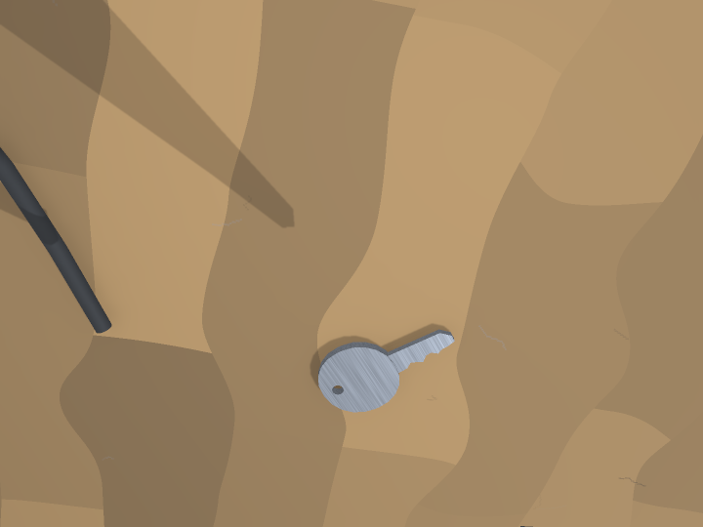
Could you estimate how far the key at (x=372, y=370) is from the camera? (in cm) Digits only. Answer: 18.6
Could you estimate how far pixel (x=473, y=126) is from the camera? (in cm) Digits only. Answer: 15.3
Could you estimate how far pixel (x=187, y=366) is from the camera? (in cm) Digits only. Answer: 18.9
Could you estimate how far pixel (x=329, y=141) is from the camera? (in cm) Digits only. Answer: 15.4
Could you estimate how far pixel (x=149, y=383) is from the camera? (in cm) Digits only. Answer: 19.2
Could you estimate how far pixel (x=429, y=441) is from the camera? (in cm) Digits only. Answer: 20.5
